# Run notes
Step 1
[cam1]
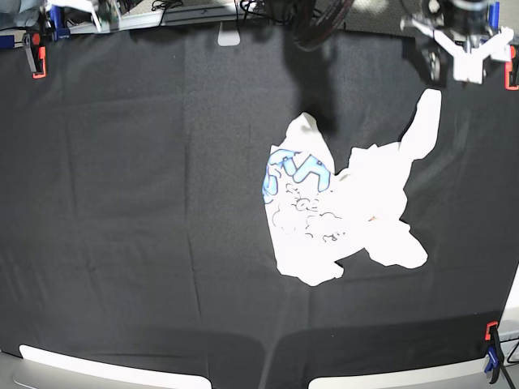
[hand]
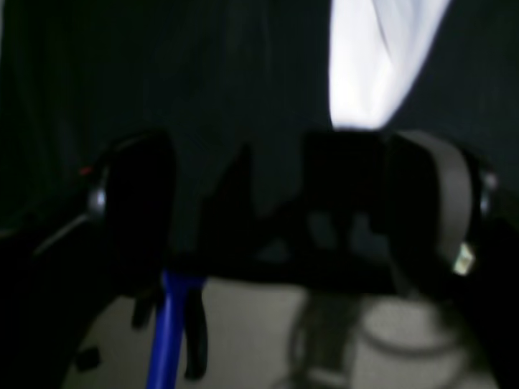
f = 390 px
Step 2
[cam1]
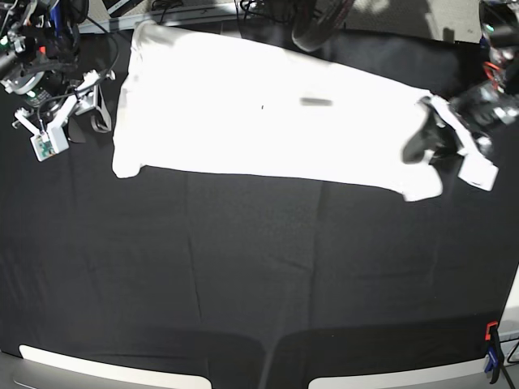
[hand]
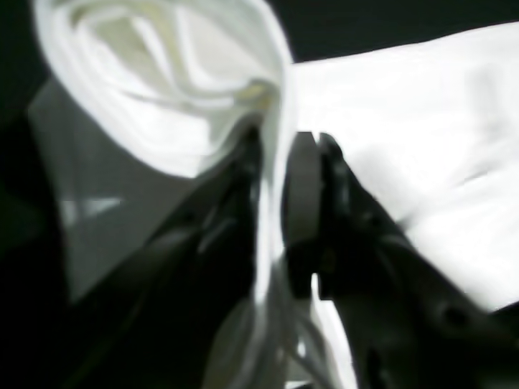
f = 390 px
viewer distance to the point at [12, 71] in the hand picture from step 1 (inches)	12.4
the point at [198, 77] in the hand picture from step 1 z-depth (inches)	9.6
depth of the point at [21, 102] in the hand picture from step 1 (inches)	12.2
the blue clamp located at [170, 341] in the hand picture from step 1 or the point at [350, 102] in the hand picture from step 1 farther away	blue clamp located at [170, 341] in the hand picture from step 1
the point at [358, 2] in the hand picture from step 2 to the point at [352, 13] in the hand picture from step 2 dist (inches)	0.6
